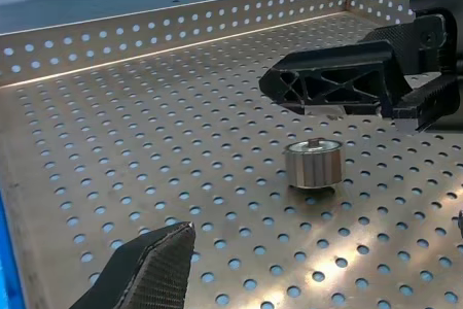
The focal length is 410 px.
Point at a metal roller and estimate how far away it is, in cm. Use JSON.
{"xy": [314, 161], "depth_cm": 25.7}
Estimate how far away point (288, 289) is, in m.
0.22
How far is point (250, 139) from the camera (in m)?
0.32
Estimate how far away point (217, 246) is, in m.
0.24
